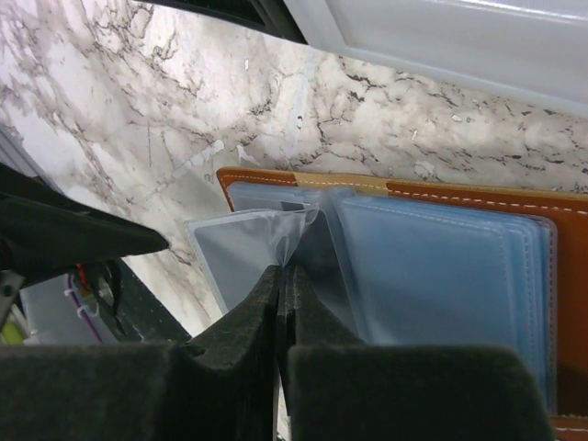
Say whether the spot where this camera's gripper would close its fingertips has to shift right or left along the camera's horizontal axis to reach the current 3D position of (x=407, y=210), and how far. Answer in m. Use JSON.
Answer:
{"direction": "right", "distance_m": 0.038}

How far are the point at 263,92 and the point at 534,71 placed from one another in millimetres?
126

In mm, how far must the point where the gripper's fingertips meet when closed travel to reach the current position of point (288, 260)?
5

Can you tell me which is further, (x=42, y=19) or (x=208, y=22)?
(x=42, y=19)

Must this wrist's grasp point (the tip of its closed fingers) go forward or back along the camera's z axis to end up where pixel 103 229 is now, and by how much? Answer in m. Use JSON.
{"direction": "forward", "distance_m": 0.033}

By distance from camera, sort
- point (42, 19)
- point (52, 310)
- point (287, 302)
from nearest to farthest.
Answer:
point (287, 302) < point (42, 19) < point (52, 310)

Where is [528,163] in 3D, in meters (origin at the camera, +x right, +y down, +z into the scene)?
(0.071, -0.017, 0.118)

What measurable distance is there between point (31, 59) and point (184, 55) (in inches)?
10.05

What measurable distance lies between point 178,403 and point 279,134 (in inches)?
6.39

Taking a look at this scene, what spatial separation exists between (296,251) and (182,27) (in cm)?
14.4

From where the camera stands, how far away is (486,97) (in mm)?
122

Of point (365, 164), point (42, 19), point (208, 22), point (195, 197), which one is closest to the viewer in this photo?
point (365, 164)

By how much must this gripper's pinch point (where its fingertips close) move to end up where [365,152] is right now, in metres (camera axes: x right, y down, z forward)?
(0.031, -0.046, 0.008)

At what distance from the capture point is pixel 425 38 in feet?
0.303

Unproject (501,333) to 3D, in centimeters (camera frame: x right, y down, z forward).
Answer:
(6.0, 3.3, 11.3)

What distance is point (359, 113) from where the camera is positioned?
0.154 m

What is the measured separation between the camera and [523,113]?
11.6 centimetres

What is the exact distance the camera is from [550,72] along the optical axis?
7.9cm

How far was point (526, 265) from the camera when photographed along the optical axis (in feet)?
0.334

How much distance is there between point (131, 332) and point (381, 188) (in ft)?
1.166

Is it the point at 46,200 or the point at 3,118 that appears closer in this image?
the point at 46,200

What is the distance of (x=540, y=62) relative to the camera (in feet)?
0.259

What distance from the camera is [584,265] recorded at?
9.9 centimetres

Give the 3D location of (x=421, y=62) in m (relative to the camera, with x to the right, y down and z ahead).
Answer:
(0.032, -0.040, 0.099)

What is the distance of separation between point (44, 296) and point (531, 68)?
2.142 ft

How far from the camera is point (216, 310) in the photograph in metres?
0.278

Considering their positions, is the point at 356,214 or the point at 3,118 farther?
the point at 3,118
